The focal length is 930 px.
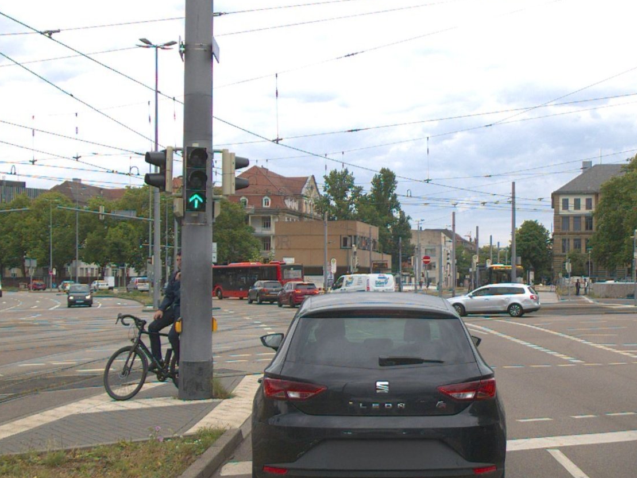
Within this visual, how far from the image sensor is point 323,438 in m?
5.61

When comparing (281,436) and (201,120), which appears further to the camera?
(201,120)

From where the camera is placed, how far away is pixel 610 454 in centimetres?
829

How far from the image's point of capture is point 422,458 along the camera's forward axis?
18.2ft

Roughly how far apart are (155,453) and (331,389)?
293cm

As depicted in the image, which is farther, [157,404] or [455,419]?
[157,404]

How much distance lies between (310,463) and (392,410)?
58 cm

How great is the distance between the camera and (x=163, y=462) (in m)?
7.32

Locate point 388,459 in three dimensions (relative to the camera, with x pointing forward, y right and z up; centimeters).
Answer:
(557, 42, -127)

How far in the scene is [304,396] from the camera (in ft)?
18.9

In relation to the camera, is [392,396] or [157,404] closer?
[392,396]

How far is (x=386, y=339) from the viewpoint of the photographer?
225 inches

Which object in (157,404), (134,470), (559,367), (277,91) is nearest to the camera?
(134,470)

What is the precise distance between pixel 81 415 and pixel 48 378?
5506mm

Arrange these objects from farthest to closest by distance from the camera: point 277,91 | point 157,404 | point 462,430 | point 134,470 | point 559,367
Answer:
point 277,91
point 559,367
point 157,404
point 134,470
point 462,430

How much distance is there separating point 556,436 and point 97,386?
7.79 metres

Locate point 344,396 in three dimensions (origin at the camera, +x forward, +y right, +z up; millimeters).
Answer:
(5638, 158, -911)

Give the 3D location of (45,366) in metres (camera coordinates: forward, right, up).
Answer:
(18.53, -5.29, -2.37)

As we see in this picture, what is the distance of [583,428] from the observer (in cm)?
992

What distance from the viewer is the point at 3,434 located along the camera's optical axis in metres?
9.85

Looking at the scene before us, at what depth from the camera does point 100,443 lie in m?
8.88

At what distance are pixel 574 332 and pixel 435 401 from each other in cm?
2418

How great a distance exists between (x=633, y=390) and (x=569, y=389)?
98cm
